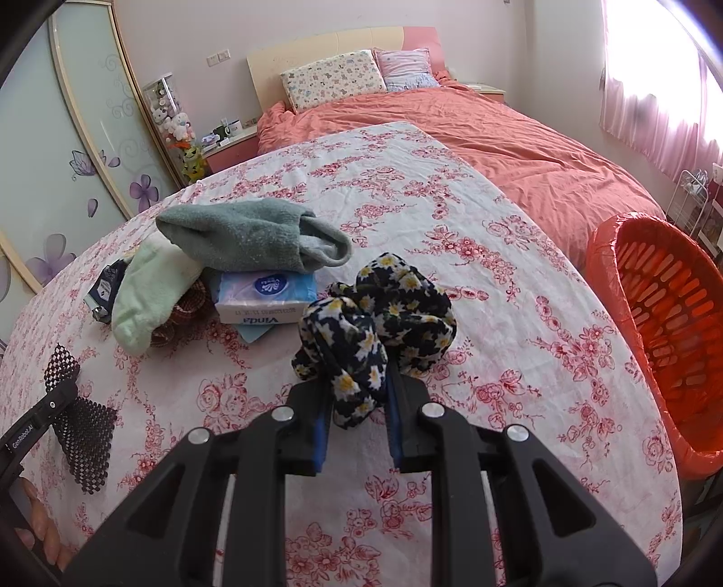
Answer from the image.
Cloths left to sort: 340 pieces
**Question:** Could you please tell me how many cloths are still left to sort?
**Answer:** 340 pieces

**Question:** distance from camera to the Vinda tissue pack located at [267, 298] in cm?
**Answer:** Depth: 13.5 centimetres.

**Question:** Distance between the Vinda tissue pack located at [267, 298] and the surface at [161, 419] please
In cm, please.
**Answer:** Straight line: 10.3 centimetres.

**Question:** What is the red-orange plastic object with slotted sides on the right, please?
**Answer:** A basket

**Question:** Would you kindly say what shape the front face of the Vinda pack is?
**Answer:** Rectangular

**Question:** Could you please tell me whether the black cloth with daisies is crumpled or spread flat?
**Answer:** Crumpled

